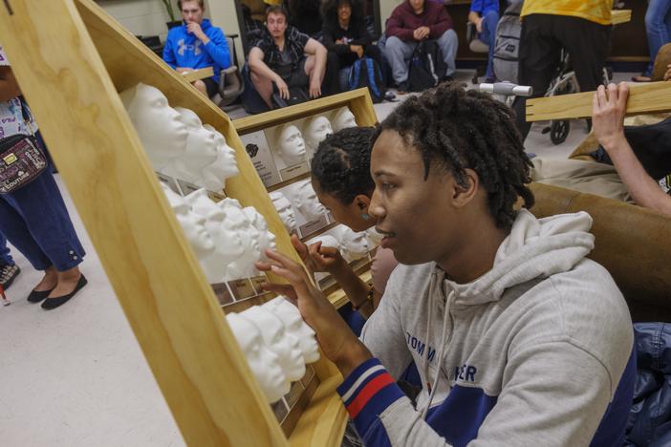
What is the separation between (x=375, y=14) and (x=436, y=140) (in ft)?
21.8

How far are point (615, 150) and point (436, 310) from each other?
34.2 inches

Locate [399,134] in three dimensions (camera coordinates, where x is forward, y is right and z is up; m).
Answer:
(0.84, 0.11, 0.15)

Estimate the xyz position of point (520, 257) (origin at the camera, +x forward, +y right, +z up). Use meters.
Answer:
(0.80, 0.30, -0.05)

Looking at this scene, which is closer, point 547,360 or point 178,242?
point 178,242

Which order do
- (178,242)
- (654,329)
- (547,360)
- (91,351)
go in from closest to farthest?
(178,242) → (547,360) → (654,329) → (91,351)

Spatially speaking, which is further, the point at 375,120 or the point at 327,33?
the point at 327,33

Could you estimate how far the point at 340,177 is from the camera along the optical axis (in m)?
1.31

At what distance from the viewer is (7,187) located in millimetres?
2125

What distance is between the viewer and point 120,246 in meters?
0.54

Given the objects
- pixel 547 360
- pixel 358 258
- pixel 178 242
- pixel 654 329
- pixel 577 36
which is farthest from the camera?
pixel 577 36

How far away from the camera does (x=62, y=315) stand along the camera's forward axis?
2477 mm

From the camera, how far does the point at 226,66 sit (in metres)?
4.82

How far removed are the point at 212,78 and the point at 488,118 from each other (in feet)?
14.3

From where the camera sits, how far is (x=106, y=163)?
0.53 m

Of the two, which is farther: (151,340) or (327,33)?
(327,33)

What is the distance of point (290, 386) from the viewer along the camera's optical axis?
0.70 m

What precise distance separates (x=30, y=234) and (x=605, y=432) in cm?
264

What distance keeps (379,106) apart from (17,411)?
4.40 metres

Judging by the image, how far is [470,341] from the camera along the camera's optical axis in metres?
0.88

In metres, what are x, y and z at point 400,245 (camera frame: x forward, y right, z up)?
(0.85, 0.11, -0.04)

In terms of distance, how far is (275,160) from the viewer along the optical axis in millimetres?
1491

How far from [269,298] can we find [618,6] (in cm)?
608
